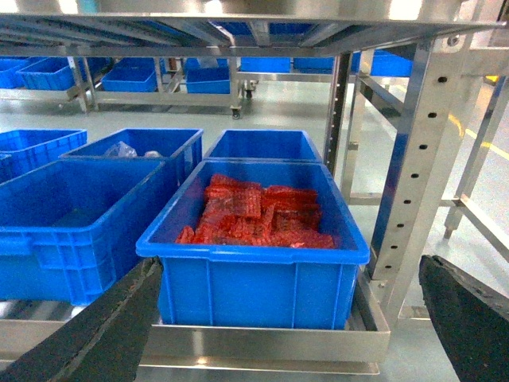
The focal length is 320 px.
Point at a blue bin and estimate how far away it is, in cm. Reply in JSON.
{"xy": [218, 286], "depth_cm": 50.2}
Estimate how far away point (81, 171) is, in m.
0.92
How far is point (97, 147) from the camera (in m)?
1.12
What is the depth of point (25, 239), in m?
0.52
